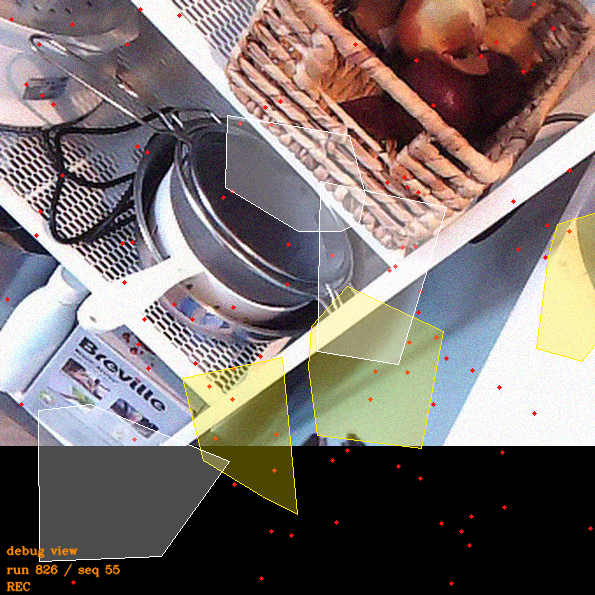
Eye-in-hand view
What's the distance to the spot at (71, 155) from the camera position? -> 89.5 centimetres
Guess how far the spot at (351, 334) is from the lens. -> 97.9 centimetres
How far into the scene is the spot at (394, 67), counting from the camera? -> 64.2 centimetres
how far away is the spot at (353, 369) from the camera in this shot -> 81.9 centimetres
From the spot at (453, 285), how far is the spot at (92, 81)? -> 40.2 centimetres
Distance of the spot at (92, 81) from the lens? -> 80.1 centimetres
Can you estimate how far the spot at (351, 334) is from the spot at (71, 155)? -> 38.9 centimetres
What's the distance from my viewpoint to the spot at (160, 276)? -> 70.0 centimetres
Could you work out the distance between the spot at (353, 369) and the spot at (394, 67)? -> 32.8 centimetres
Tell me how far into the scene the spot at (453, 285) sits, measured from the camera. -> 74.6 centimetres
